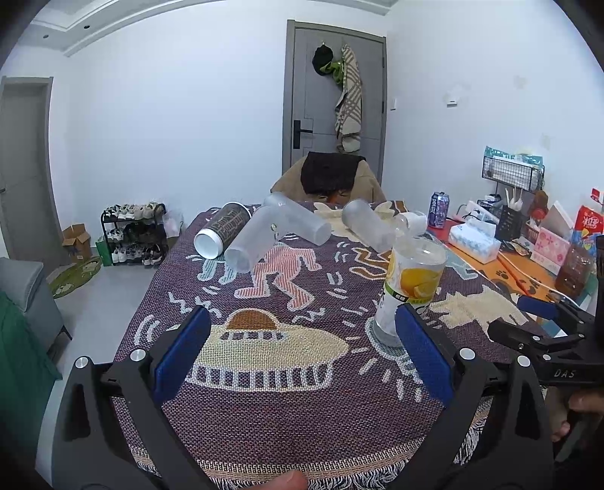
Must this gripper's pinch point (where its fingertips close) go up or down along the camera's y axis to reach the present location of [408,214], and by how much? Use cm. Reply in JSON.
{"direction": "up", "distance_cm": 10.6}

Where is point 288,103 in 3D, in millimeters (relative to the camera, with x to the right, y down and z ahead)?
(-106, -1082, 1594)

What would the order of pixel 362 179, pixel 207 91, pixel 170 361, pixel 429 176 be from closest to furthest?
pixel 170 361, pixel 362 179, pixel 429 176, pixel 207 91

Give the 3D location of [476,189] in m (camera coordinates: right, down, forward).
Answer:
(0.902, -0.270, 0.933)

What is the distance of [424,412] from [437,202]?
0.636 meters

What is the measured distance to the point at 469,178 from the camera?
975 mm

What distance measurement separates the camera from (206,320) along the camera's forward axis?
4.17 inches

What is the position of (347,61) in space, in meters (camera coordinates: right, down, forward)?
(0.363, -1.432, 1.406)

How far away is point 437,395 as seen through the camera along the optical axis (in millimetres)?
61

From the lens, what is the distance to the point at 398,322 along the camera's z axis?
0.353 feet

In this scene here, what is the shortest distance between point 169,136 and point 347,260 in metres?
1.805

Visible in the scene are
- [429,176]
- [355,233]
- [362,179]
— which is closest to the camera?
[355,233]

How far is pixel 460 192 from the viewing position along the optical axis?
1059 mm

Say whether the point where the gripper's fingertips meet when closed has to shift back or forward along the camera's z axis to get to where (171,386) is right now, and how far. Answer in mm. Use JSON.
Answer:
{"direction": "back", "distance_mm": 67}

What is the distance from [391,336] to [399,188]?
169.0cm

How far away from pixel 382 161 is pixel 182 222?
1855 mm

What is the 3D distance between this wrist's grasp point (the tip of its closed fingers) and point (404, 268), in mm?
131

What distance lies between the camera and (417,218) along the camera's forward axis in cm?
55.6

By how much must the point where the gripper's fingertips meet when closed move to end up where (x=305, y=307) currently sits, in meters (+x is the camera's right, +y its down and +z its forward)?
(0.005, 0.061, 0.200)

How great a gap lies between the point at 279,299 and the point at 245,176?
163.2cm

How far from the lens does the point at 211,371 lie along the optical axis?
217 millimetres

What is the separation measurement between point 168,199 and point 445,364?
2.092 meters

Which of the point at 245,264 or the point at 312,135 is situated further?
the point at 312,135

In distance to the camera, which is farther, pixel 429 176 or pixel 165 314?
pixel 429 176

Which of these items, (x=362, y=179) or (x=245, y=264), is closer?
(x=245, y=264)

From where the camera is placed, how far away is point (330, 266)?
44.0 centimetres

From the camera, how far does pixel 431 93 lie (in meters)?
1.110
